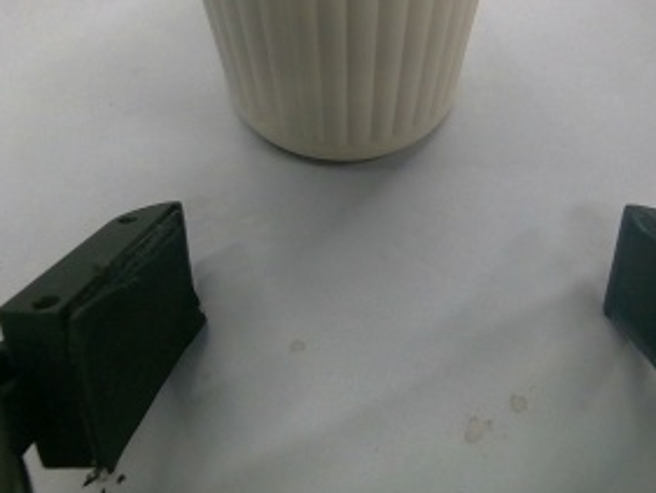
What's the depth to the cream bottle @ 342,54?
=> It's 8.8 cm away.
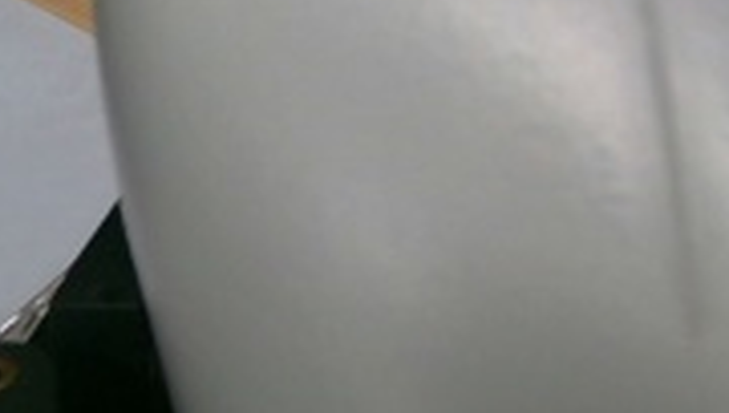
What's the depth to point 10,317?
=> It's 36.1 cm away.
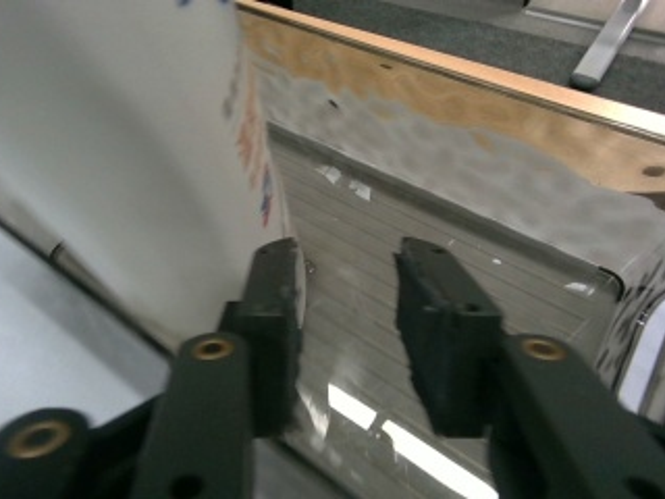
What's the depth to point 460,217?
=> It's 23.6 cm away.
